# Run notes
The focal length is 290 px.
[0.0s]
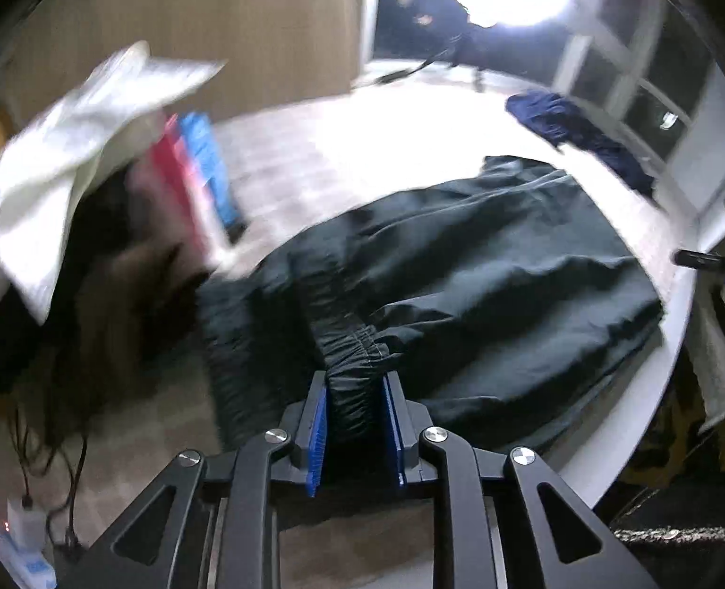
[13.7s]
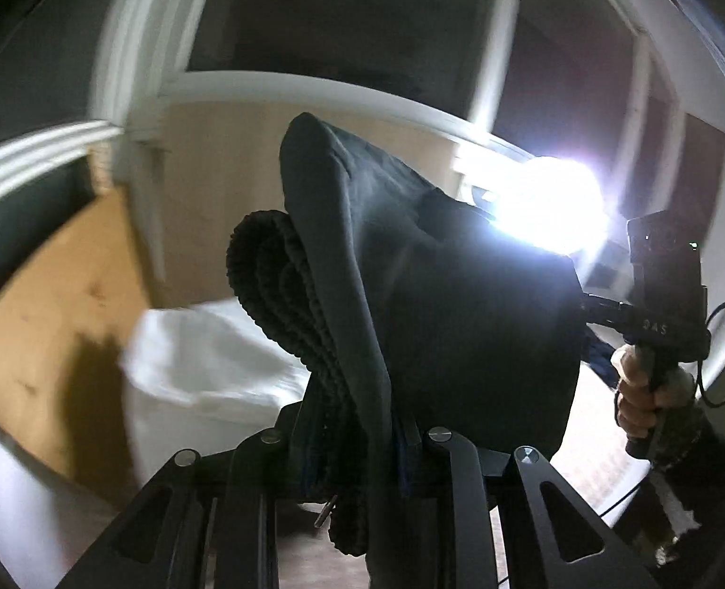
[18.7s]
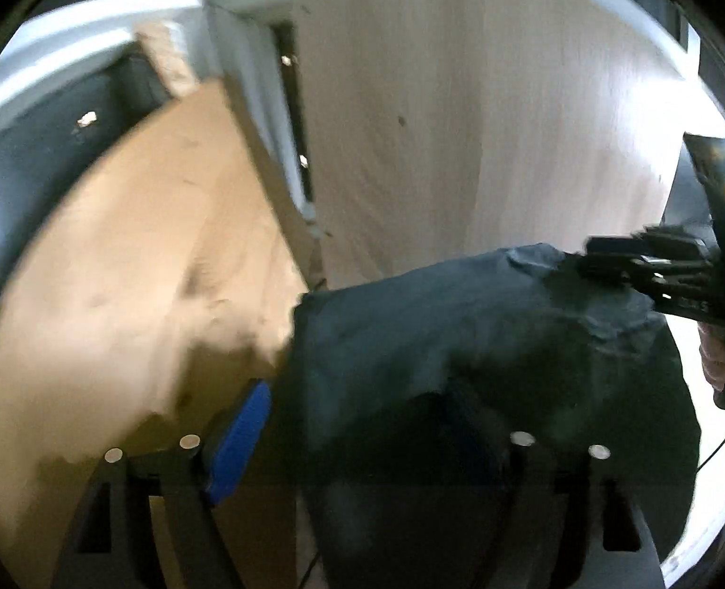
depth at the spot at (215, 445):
69 mm
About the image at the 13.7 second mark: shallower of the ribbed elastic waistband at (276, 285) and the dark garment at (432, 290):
the ribbed elastic waistband
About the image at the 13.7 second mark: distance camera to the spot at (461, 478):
60 mm
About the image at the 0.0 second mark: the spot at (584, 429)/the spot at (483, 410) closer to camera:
the spot at (483, 410)
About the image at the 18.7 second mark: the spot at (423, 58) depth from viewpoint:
193 mm
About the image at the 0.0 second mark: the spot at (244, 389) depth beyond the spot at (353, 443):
22 mm
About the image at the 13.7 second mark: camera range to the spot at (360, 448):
88 mm
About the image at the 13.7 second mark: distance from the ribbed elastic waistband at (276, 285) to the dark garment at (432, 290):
73 mm
